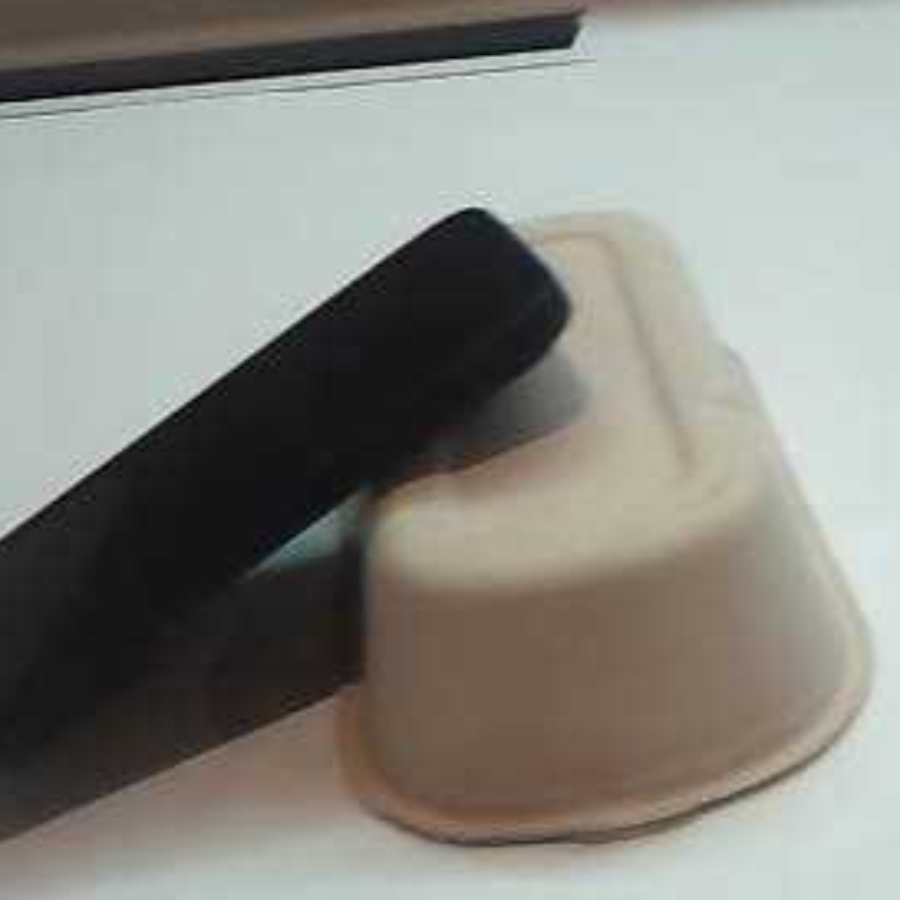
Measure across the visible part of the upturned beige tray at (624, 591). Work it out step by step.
Actual size ~ 9.3 cm
Edge pixels: (364, 639), (781, 441)
Size in the image = sqrt((781 - 364)**2 + (639 - 441)**2) = 462 px
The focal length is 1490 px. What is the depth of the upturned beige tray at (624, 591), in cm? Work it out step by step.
Depth = focal length * actual size / size in the image = 1490 * 9.3 / 462 = 30.0 cm
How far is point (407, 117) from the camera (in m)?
0.624
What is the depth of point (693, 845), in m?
0.282
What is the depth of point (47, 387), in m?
0.474
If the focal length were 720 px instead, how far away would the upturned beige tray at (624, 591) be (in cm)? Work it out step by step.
Depth = focal length * actual size / size in the image = 720 * 9.3 / 462 = 14.5 cm
